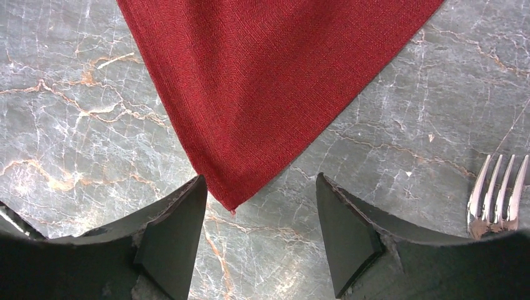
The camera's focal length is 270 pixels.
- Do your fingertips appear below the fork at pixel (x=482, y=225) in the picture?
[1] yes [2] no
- 2
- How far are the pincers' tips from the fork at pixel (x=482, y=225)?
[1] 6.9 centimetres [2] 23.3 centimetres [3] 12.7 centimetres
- 3
